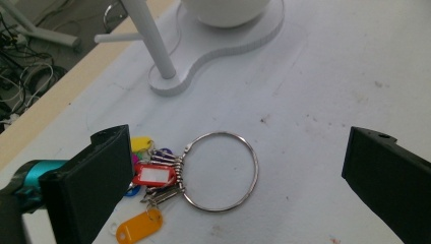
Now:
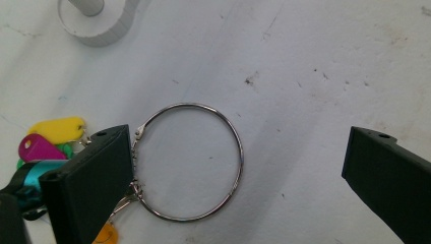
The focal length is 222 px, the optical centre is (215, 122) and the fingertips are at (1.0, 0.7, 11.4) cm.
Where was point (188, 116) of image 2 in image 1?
[221, 140]
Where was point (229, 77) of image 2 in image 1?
[249, 118]
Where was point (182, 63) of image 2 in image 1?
[219, 108]
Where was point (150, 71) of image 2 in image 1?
[199, 112]
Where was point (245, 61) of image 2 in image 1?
[260, 108]
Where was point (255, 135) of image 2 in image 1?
[266, 155]
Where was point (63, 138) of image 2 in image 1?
[138, 149]
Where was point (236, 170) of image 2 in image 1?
[252, 178]
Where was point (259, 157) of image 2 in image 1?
[269, 169]
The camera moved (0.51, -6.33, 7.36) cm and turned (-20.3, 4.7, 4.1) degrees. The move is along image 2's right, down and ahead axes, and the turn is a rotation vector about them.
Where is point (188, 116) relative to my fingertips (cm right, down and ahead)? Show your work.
Same point in image 1: (221, 140)
Lens distortion: small
Corrected for the turn = (221, 140) rotated by (20.3, -4.7, -4.1) degrees = (201, 60)
Disparity in y = 60 - 116 = -56 px
Pixels from centre = 60 - 122 = -62 px
Depth = (focal length * move down - pixels from centre * move ahead) / disparity = (222 * (-6.33) - (-62) * 7.36) / (-56) = (-1405.26 - (-456.32)) / (-56) = -948.94 / (-56) = 16.9 cm
Right of the camera = (x - centre x) * depth / focal length = (188 - 215) * 16.9 / 222 = -2.1 cm
Down from the camera = (y - centre y) * depth / focal length = (116 - 122) * 16.9 / 222 = -0.5 cm
From the fingertips = (right, down, depth) - fingertips = (-2.1, -0.5, 16.9) - (1.0, 0.7, 11.4) = (-3.1, -1.2, 5.5) cm
Would the fingertips close on that exact spot? no
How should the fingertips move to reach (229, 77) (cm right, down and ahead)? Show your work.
Same point in image 1: (249, 118)
Lens distortion: small
Corrected for the turn = (249, 118) rotated by (20.3, -4.7, -4.1) degrees = (229, 34)
Disparity in y = 34 - 77 = -43 px
Pixels from centre = 34 - 122 = -88 px
Depth = (focal length * move down - pixels from centre * move ahead) / disparity = (222 * (-6.33) - (-88) * 7.36) / (-43) = (-1405.26 - (-647.68)) / (-43) = -757.58 / (-43) = 17.6 cm
Right of the camera = (x - centre x) * depth / focal length = (229 - 215) * 17.6 / 222 = 1.1 cm
Down from the camera = (y - centre y) * depth / focal length = (77 - 122) * 17.6 / 222 = -3.6 cm
From the fingertips = (right, down, depth) - fingertips = (1.1, -3.6, 17.6) - (1.0, 0.7, 11.4) = (0.1, -4.3, 6.2) cm
Would the fingertips close on that exact spot? no
